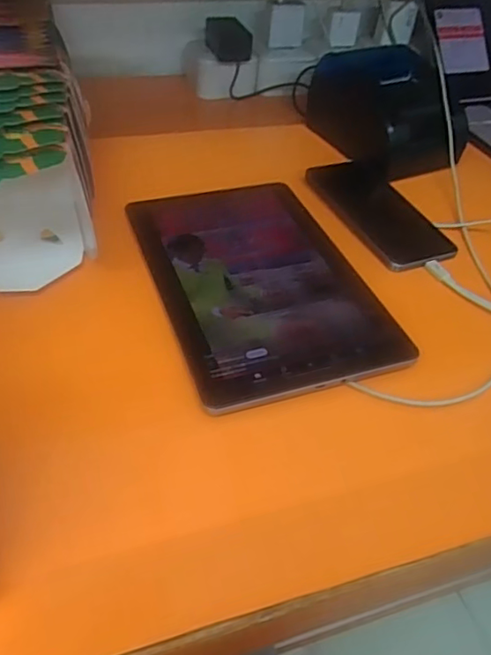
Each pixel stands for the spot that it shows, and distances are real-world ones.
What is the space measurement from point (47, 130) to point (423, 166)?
405 millimetres

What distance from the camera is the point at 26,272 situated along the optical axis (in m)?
0.449

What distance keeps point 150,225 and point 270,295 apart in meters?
0.134

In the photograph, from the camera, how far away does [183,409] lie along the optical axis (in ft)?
1.229

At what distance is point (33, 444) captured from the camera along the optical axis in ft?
1.133

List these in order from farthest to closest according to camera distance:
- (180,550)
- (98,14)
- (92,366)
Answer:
(98,14), (92,366), (180,550)

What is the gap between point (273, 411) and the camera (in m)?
0.377

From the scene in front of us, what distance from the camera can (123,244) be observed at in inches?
19.25

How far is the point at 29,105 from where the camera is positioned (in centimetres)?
41.4

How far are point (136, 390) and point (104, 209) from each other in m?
0.213

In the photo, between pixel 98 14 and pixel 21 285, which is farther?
pixel 98 14

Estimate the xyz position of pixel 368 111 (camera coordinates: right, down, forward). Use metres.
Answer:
(0.128, -0.223, 0.589)

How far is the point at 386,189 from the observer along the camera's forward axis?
593 millimetres

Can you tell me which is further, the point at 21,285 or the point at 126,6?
the point at 126,6

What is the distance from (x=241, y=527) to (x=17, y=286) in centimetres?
25.3

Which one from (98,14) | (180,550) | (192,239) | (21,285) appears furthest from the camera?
(98,14)

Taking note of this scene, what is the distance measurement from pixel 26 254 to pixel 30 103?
0.117 m

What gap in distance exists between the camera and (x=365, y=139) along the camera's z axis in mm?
599

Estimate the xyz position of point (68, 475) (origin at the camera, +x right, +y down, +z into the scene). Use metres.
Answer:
(-0.105, 0.088, 0.337)

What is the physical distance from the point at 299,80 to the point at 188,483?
0.546 m

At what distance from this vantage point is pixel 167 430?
1.198 feet

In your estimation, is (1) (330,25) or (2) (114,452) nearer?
(2) (114,452)

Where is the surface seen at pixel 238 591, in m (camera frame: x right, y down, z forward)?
(-0.004, 0.148, 0.321)
